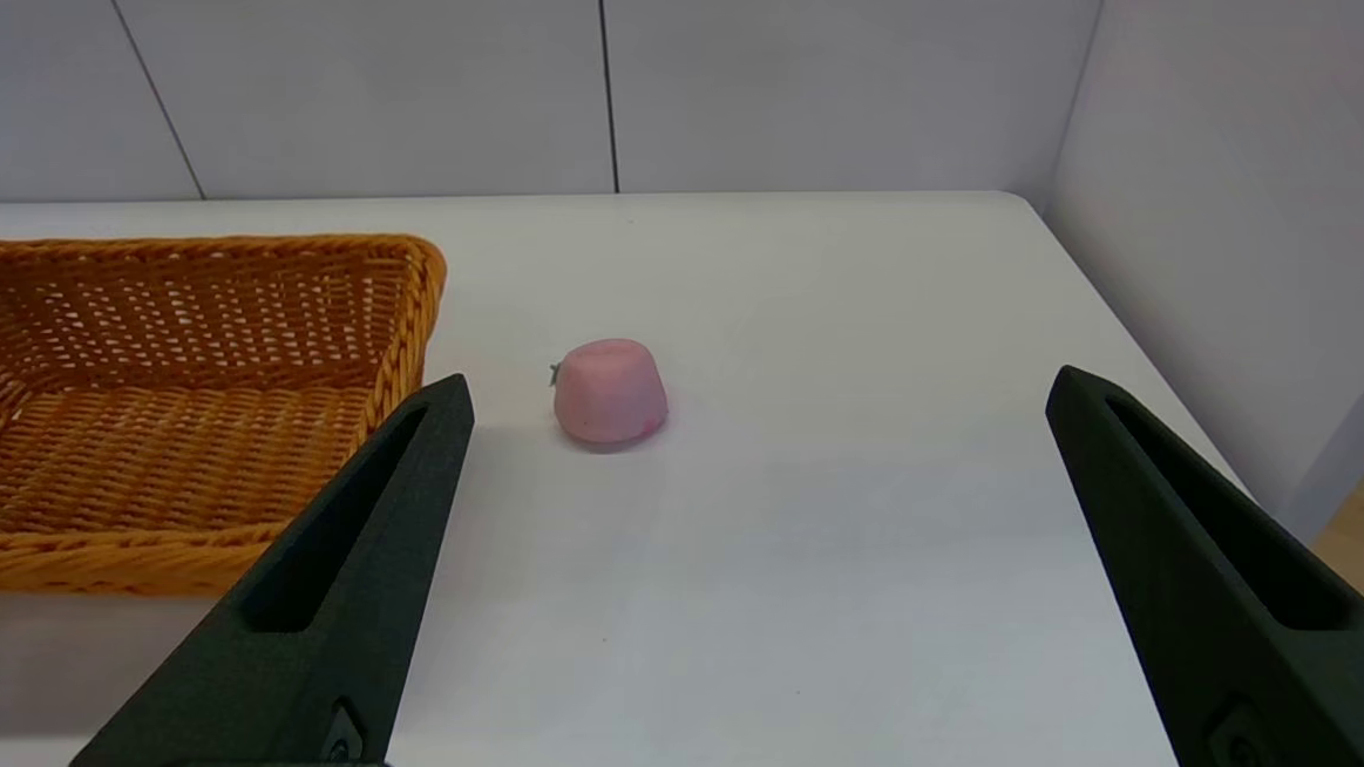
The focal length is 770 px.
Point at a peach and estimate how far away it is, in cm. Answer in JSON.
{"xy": [610, 393], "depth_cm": 42.6}
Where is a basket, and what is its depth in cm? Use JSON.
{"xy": [171, 353], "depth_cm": 47.0}
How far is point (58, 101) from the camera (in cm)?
66.8
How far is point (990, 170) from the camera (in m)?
0.671
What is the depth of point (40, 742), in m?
0.321
